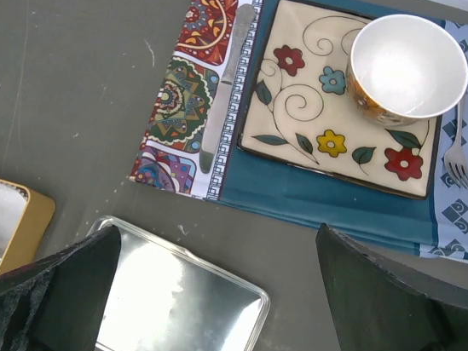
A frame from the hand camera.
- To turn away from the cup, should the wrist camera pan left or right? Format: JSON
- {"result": "left"}
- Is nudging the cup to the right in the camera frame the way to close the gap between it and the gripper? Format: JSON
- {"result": "no"}
